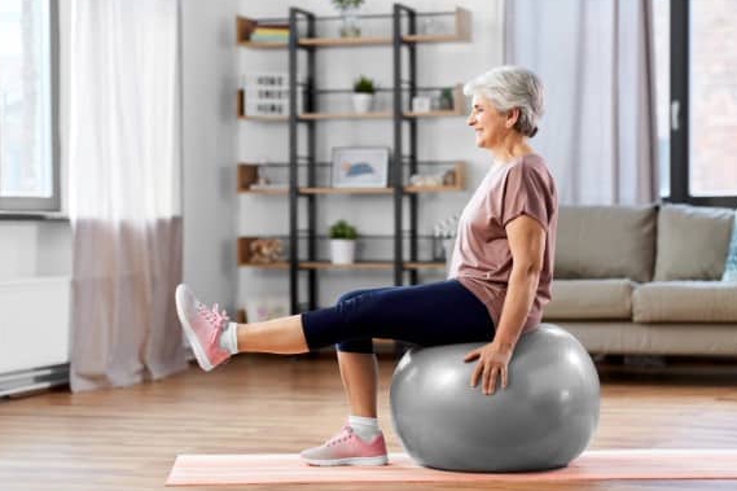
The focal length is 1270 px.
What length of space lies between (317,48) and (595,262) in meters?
2.04

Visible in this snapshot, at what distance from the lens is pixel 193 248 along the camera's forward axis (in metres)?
6.59

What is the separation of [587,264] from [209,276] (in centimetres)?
203

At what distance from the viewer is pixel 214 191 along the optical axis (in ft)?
22.5

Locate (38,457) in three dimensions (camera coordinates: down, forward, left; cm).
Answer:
(61, 365, 95)

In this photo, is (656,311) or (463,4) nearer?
(656,311)

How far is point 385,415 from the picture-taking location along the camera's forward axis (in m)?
4.50

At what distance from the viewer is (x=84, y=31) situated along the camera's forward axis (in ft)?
17.9

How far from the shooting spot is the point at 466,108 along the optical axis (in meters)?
6.73

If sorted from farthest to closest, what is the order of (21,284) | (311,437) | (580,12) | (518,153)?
(580,12) > (21,284) > (311,437) > (518,153)

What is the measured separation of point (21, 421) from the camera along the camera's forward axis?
441cm

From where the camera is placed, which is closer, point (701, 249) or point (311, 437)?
point (311, 437)

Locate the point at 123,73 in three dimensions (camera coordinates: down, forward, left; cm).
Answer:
(-77, 569, 109)

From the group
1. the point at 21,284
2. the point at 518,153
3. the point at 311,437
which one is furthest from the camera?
the point at 21,284

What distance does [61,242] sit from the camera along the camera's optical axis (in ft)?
18.3

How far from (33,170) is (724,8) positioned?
3.58 meters

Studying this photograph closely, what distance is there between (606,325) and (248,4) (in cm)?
291

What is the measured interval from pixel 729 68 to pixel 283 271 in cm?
263

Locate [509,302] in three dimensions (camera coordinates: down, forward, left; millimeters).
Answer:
(140, 3132, -348)

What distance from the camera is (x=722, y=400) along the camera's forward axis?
4907mm

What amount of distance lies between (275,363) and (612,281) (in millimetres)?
1849

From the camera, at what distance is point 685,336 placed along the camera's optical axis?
539 centimetres

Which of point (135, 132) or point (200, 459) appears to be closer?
point (200, 459)
